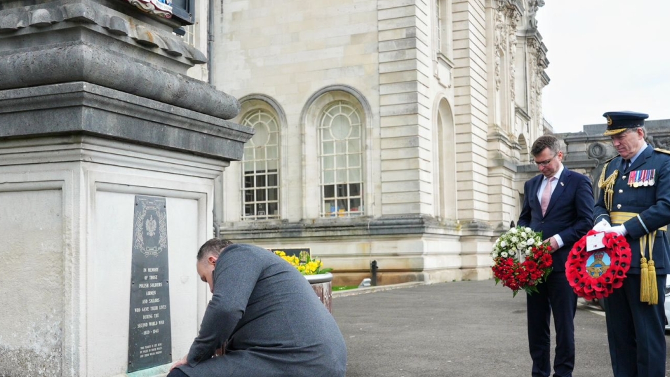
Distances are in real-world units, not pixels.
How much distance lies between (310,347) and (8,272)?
175 cm

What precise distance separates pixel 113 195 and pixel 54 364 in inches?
37.5

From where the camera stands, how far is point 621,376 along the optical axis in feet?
19.0

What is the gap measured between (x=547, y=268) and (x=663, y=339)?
1.18 m

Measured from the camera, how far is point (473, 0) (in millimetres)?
30373

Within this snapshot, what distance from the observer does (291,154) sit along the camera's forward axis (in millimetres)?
26401

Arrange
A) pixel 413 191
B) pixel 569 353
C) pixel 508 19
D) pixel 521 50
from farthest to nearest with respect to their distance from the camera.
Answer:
1. pixel 521 50
2. pixel 508 19
3. pixel 413 191
4. pixel 569 353

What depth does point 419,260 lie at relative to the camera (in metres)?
24.2

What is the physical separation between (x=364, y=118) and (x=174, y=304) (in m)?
20.9

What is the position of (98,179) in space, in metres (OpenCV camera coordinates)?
(-1.26, -0.04, 4.45)

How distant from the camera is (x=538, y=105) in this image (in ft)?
163

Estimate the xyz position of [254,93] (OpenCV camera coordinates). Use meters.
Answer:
(-2.64, -3.11, 27.17)

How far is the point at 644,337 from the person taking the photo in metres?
5.60

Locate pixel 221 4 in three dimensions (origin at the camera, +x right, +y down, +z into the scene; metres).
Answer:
(-3.77, -6.16, 27.91)

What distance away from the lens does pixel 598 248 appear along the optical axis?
578 centimetres

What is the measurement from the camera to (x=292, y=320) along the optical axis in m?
4.14

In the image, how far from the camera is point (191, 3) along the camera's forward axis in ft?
18.3

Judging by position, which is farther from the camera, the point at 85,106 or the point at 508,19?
the point at 508,19

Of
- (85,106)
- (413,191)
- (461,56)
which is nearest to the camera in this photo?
(85,106)

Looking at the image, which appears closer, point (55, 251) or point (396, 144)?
point (55, 251)

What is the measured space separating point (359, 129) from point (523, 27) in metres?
22.1

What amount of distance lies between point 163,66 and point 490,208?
27838 mm

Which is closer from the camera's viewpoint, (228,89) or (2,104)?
(2,104)
